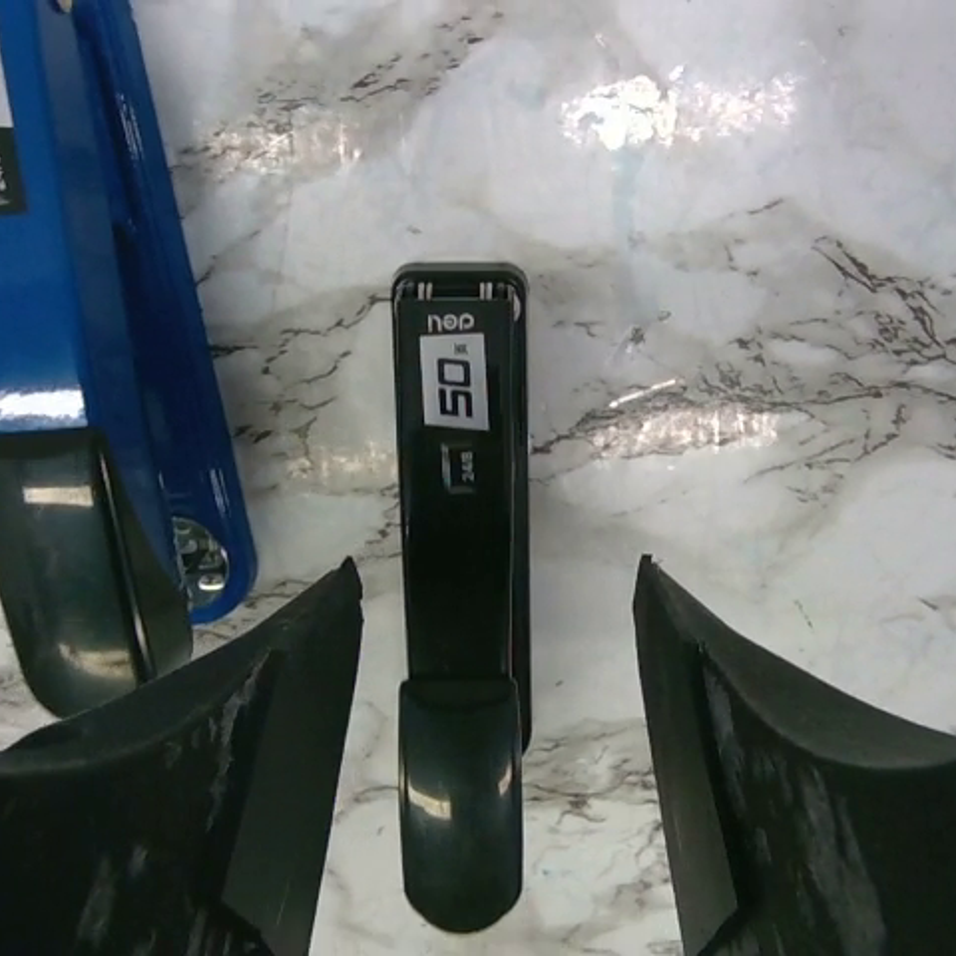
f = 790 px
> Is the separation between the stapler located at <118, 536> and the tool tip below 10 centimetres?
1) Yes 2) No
1
